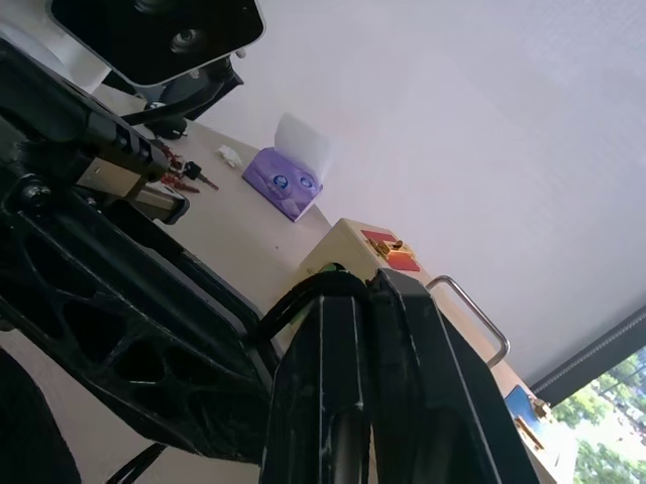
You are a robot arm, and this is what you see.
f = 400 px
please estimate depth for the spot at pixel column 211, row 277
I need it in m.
Roughly 0.107 metres.

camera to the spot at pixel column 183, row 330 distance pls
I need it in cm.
The camera is 7.6 centimetres from the spot at pixel column 183, row 330.

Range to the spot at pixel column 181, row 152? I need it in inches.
Somewhere near 23.1 inches.

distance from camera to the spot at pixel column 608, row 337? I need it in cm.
80.9 centimetres from the camera.

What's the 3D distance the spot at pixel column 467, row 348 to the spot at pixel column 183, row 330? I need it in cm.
I'd say 5.2 centimetres.

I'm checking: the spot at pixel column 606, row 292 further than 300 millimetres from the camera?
Yes.

